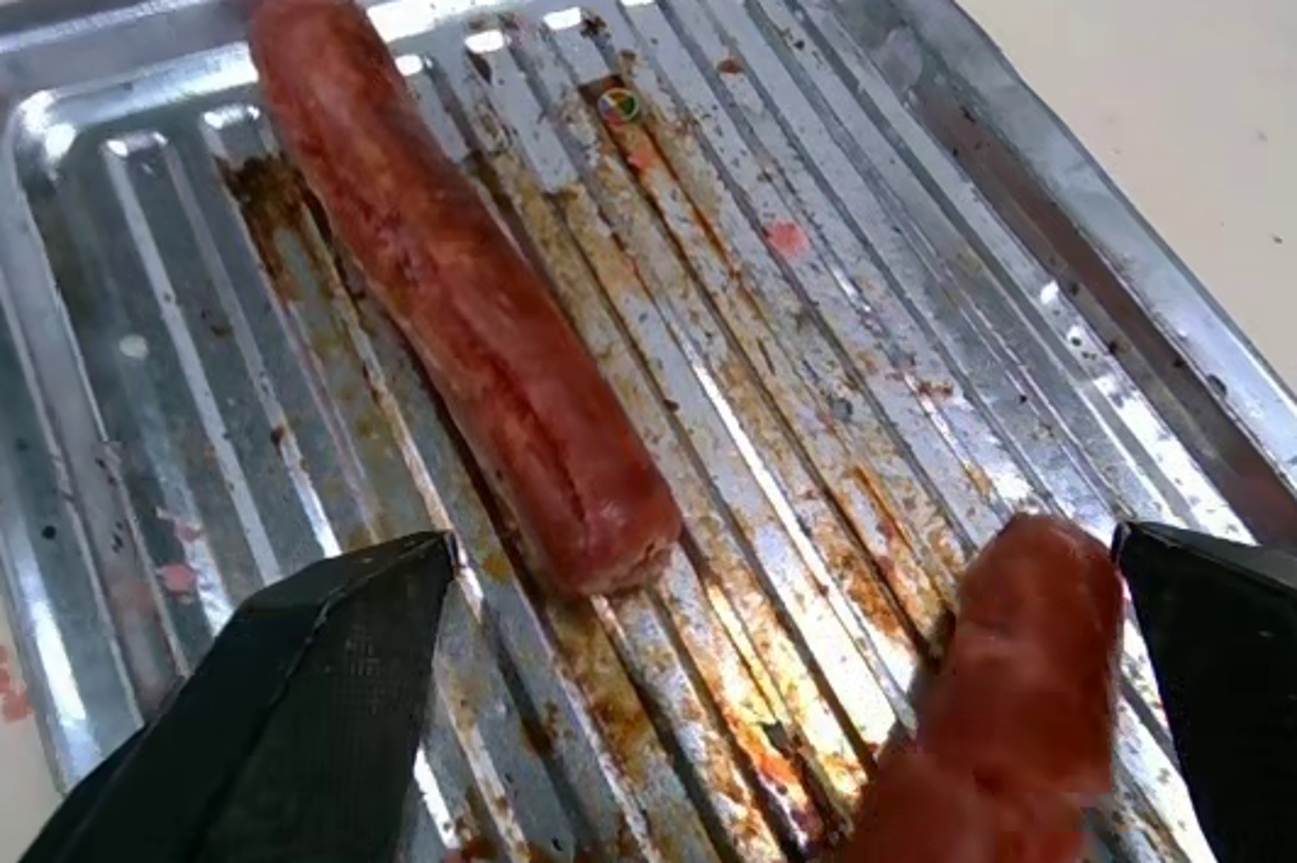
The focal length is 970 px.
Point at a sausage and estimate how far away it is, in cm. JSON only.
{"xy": [552, 437], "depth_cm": 10.7}
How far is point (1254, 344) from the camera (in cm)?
14.5
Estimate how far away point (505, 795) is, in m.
0.11
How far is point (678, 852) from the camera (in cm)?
10.6
